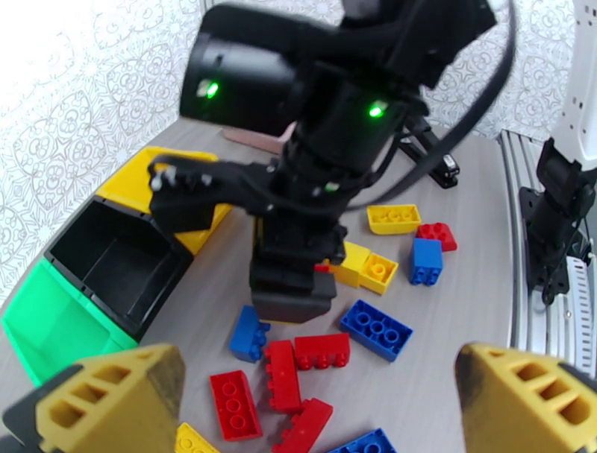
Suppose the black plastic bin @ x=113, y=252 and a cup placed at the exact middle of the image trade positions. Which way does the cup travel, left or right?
left
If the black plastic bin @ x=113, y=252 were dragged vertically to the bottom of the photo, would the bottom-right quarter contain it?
no
